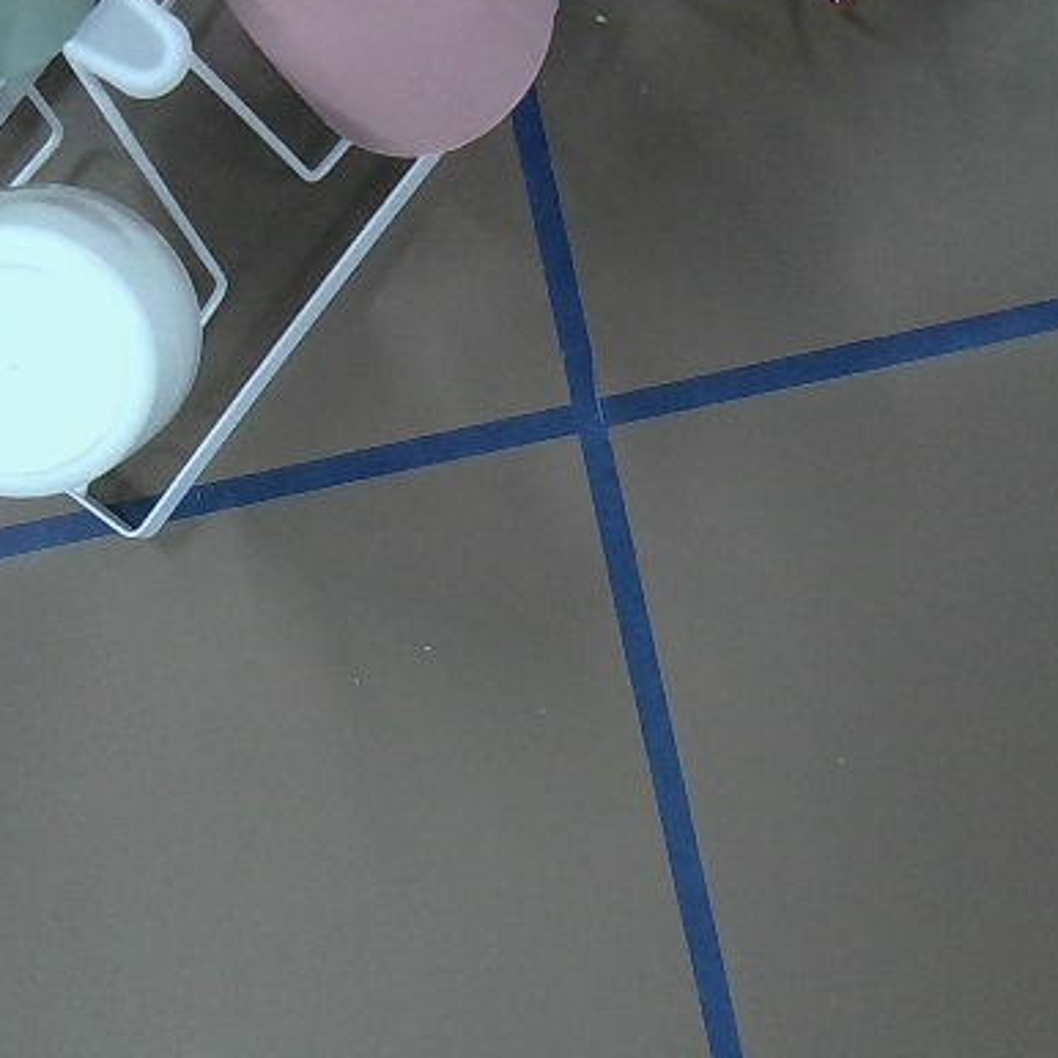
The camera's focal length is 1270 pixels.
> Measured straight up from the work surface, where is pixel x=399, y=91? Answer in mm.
99 mm
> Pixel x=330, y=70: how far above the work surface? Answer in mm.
112 mm
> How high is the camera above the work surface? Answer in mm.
413 mm
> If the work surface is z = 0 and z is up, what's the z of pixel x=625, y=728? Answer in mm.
0 mm
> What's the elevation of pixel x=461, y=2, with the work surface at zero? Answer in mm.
115 mm
